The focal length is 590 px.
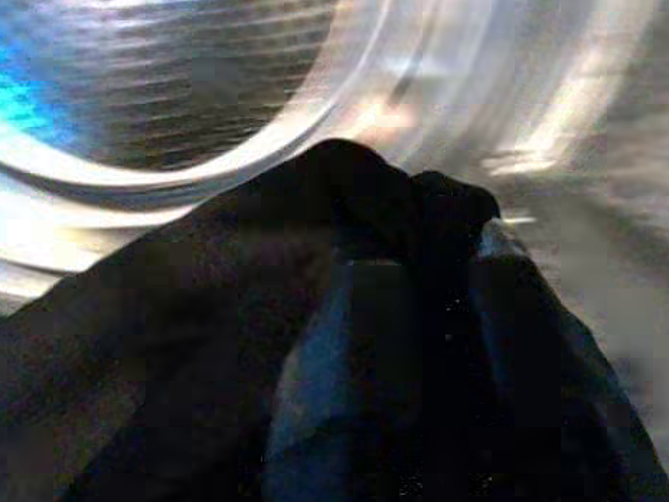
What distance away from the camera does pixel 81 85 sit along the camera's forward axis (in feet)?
1.257

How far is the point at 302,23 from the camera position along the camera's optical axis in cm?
39.1

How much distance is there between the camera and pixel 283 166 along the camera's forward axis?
4.51 inches

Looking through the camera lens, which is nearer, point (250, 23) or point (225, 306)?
point (225, 306)

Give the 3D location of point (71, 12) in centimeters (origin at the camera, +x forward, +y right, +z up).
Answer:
(36.2, -16.3, 14.8)

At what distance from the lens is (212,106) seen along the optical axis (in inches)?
15.96

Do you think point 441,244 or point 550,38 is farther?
point 550,38

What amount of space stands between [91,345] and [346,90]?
0.341 m

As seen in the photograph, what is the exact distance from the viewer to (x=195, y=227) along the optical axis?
0.108m

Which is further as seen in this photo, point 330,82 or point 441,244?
point 330,82

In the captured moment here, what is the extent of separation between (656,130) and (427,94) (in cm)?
13.8

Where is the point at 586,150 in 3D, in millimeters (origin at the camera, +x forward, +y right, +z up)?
(345, 148, 59)

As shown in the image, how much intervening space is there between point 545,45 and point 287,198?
29.6cm

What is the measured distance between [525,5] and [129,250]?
0.321 meters

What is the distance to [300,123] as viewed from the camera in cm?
41.9

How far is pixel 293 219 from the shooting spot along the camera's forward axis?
0.353ft

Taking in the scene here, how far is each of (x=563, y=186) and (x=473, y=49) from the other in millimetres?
103

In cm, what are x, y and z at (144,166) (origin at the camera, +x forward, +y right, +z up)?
(42.0, -13.6, 6.0)

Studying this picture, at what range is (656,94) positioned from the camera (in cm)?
32.4

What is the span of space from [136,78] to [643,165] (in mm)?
317

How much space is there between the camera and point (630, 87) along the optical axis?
13.13 inches
